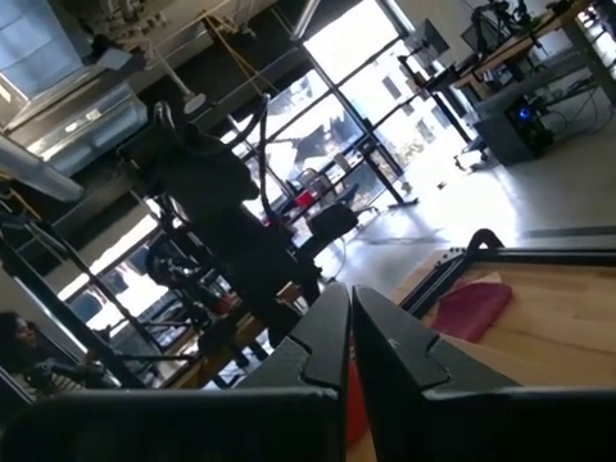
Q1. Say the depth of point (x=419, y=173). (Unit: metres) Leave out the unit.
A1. 5.03

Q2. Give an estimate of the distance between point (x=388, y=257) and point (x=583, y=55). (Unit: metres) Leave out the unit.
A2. 2.22

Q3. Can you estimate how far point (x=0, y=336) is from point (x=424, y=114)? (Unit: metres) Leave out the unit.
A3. 4.56

